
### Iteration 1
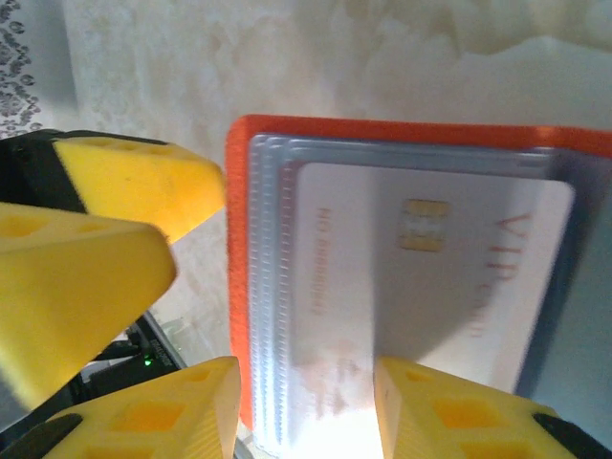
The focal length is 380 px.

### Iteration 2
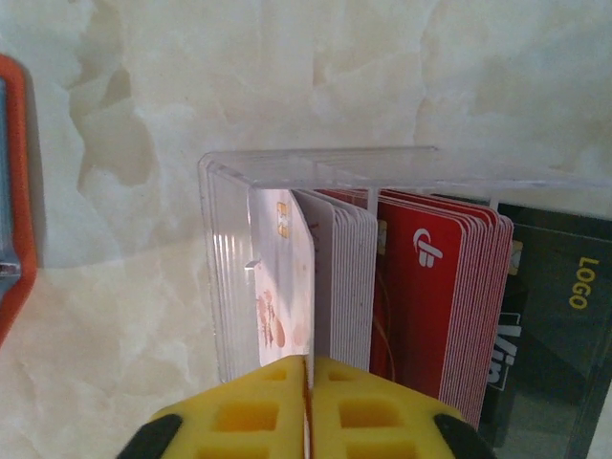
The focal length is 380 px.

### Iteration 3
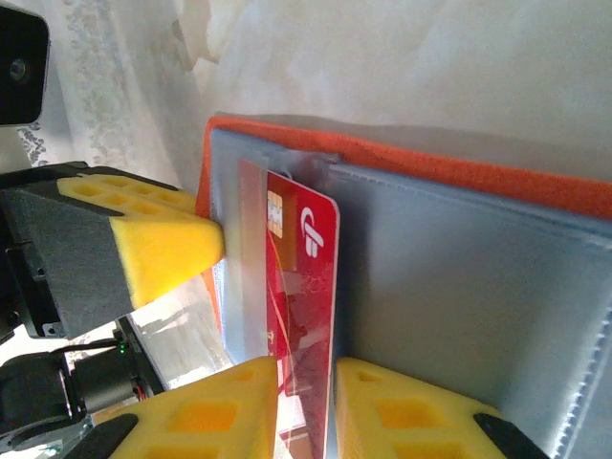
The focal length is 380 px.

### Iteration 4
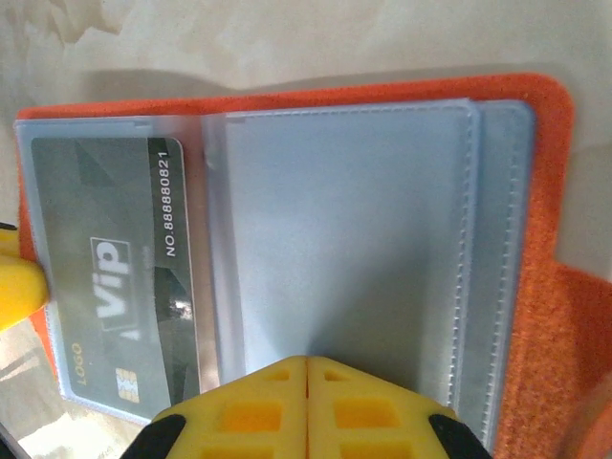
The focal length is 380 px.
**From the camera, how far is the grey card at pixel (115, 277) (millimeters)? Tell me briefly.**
Depth: 102 mm.

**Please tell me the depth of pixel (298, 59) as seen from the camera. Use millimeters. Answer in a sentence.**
It's about 82 mm away.

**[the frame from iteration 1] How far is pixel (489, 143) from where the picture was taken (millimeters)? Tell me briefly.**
74 mm, roughly.

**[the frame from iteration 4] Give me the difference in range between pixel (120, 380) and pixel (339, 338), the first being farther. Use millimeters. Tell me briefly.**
About 26 mm.

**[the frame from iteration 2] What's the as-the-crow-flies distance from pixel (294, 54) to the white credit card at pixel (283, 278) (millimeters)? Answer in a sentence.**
It's about 80 mm.

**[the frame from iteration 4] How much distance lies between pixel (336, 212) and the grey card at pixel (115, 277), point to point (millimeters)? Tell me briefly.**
~66 mm

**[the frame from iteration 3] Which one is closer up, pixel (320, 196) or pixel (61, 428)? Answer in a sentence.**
That's pixel (320, 196).

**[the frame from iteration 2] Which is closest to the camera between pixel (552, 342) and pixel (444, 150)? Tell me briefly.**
Should be pixel (552, 342).

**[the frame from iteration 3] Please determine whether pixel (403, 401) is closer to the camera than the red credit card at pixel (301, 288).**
yep

